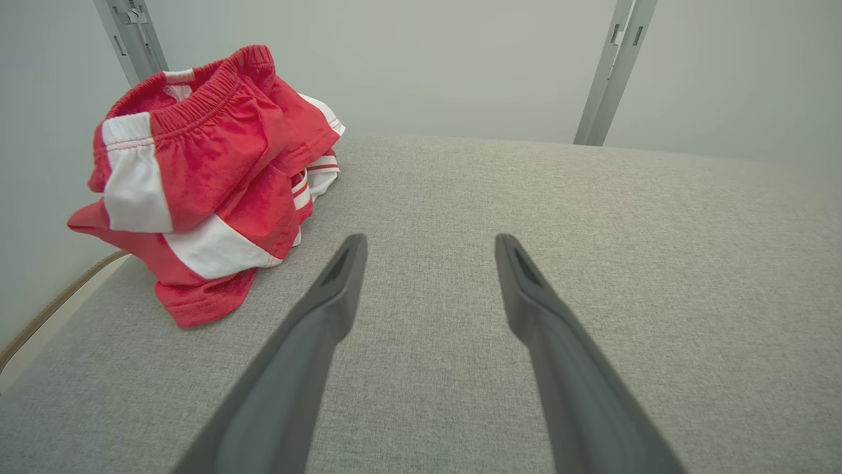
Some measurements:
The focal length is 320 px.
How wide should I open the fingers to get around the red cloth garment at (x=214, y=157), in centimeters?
around 15.7 centimeters
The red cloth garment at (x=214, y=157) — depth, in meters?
around 0.208 meters
